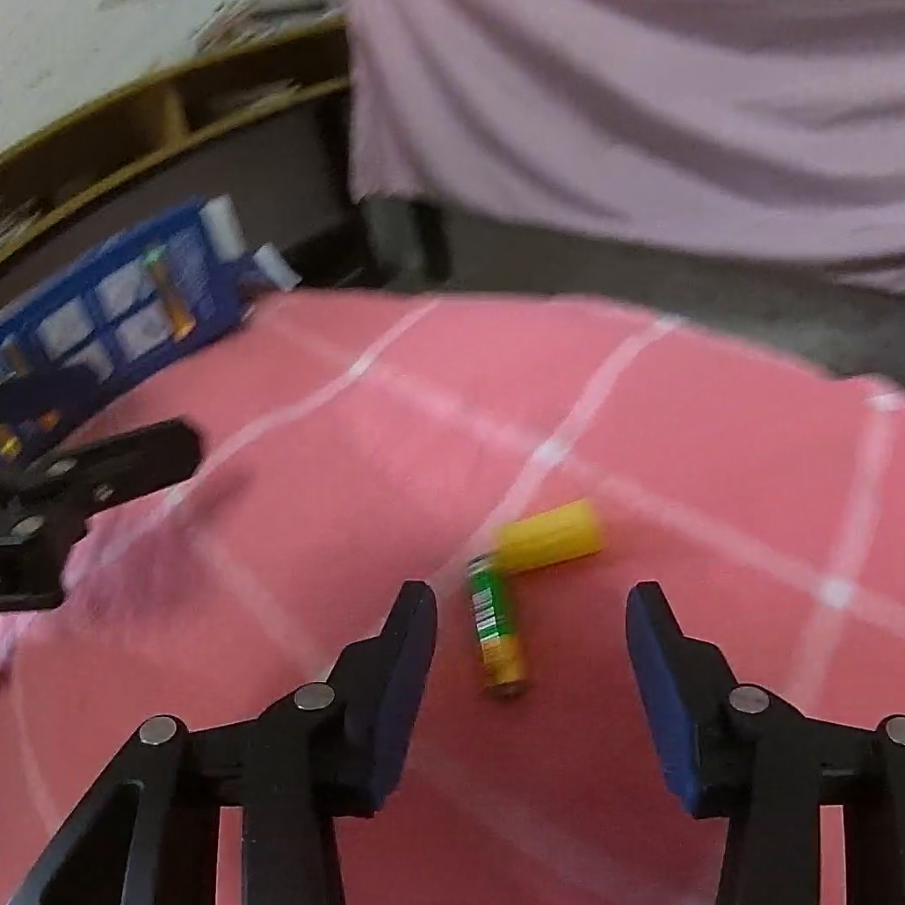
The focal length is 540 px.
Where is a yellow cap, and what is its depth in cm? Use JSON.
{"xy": [552, 535], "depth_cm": 15.2}
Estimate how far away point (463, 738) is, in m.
0.117
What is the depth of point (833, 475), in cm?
16.4
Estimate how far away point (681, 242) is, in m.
0.856
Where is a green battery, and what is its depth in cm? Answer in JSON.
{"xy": [496, 630], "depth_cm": 13.7}
